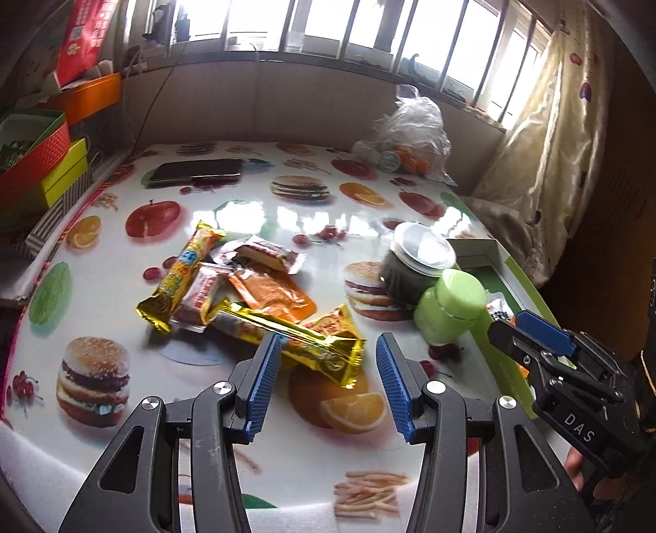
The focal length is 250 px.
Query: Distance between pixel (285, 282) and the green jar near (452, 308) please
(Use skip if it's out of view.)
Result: 0.156 m
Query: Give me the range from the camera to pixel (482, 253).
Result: 0.349 m
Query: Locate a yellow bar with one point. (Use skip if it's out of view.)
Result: (179, 279)
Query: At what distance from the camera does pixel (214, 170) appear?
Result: 0.360 m
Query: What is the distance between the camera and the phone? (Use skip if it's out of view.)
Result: 0.350 m
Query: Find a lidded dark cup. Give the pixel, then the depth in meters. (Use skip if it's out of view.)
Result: (419, 263), 0.218 m
